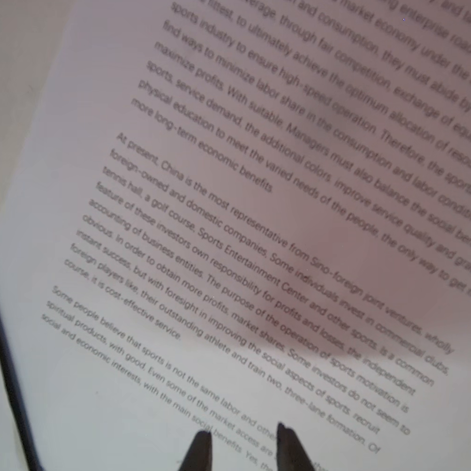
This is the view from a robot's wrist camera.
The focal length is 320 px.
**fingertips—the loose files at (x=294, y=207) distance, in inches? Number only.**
3.0

